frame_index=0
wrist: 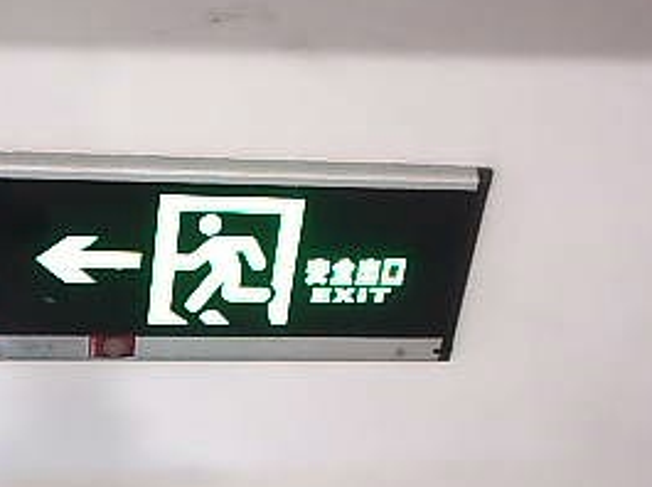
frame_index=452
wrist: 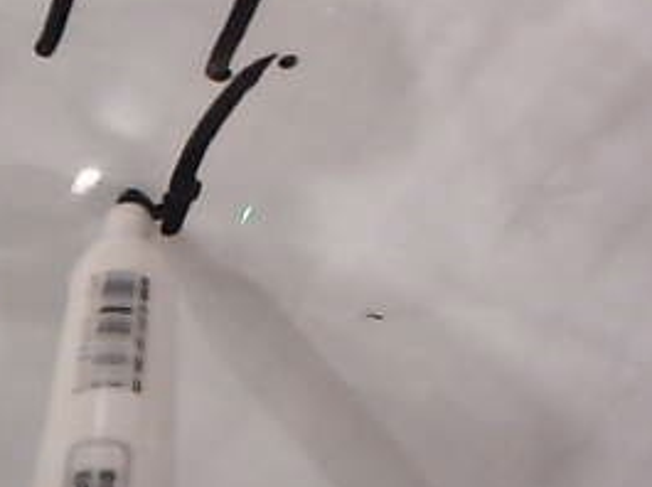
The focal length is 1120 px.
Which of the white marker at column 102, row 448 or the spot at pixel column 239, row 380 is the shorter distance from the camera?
the white marker at column 102, row 448
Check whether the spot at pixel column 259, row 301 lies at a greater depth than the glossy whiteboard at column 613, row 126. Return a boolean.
true
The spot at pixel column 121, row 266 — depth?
approx. 14.5 centimetres
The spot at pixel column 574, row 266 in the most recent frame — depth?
approx. 16.9 centimetres
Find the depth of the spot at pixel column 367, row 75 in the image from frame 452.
approx. 15.6 centimetres
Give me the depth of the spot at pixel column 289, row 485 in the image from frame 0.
approx. 56.0 centimetres
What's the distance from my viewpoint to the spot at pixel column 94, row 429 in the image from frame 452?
approx. 11.6 centimetres
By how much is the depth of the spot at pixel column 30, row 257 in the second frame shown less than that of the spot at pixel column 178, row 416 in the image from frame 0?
34.3 centimetres
